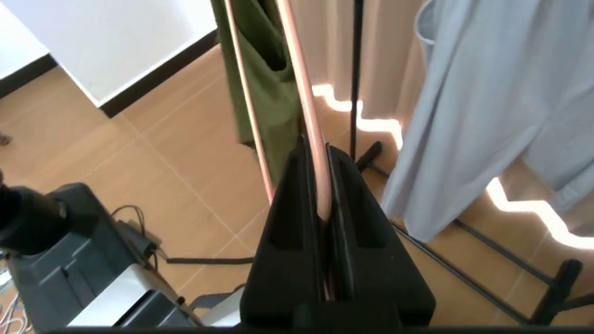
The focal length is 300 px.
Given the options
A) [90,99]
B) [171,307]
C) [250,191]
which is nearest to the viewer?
[171,307]

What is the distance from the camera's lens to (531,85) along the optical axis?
428mm

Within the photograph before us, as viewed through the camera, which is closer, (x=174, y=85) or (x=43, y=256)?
(x=43, y=256)

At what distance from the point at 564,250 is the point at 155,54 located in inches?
78.71

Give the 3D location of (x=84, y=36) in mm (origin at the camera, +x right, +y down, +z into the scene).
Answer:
(-995, -617, 1397)

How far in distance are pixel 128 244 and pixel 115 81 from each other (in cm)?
147.6

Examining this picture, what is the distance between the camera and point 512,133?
0.502 m

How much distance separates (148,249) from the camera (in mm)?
1147

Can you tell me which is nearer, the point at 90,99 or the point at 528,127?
the point at 528,127

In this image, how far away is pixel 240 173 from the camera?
51.19 inches

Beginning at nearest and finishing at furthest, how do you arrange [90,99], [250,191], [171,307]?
[171,307] → [250,191] → [90,99]

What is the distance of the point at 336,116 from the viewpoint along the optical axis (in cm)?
144.9

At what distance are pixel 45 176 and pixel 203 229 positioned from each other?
970mm

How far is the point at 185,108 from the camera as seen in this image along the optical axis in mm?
1551

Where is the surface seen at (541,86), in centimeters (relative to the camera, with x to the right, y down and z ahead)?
(35.4, -11.7, 43.0)

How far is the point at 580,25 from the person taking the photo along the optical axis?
353 millimetres

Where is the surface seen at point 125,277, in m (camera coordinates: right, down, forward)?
(-0.228, 0.148, 0.398)

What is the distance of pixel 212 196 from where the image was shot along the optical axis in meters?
1.271

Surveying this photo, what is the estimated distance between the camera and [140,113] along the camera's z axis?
1592mm

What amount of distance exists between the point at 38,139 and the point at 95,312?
174.9 cm

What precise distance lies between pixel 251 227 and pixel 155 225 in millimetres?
418

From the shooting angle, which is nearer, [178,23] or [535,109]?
[535,109]

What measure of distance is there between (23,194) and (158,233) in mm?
891
